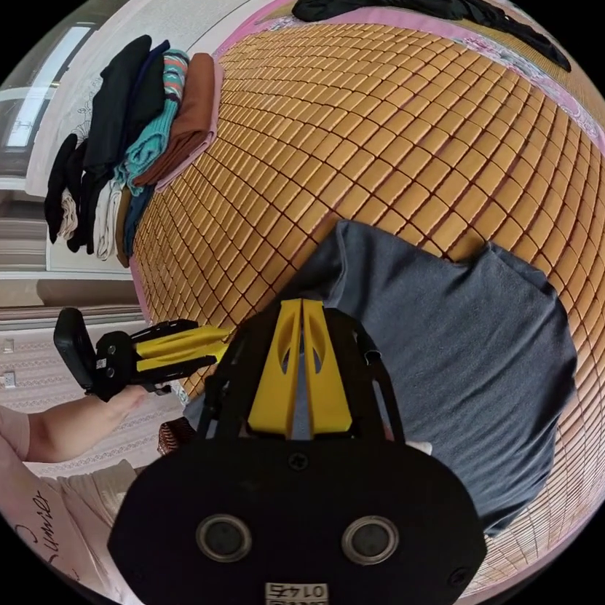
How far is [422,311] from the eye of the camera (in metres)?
0.165

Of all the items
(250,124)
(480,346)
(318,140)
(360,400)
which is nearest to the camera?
(360,400)

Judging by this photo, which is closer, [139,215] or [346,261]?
[346,261]

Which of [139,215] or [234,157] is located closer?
[234,157]

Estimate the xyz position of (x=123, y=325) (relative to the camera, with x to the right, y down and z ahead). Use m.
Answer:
(-1.387, 0.178, 1.213)

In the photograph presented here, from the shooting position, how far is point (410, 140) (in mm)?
158

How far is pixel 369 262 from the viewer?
18.6 centimetres

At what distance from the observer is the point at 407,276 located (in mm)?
167

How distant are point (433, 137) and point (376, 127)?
65mm

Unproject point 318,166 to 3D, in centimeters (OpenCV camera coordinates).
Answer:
(1.9, -15.8, 20.7)

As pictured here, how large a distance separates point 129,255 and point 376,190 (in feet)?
2.284

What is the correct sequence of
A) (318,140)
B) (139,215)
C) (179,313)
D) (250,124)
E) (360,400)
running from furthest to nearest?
(139,215) → (179,313) → (250,124) → (318,140) → (360,400)

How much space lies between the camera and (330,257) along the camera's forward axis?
0.669 feet

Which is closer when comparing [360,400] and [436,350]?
[360,400]

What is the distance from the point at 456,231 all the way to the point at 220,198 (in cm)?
31.9

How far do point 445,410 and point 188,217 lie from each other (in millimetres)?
468

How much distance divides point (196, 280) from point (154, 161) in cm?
26.8

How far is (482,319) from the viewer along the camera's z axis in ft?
0.461

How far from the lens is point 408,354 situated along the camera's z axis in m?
0.175

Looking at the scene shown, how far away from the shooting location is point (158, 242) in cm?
38.3

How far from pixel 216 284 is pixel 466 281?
0.304 metres

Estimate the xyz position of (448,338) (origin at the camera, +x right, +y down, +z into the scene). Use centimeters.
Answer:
(13.3, 3.3, 15.7)

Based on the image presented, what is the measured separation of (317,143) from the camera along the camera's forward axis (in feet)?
0.671
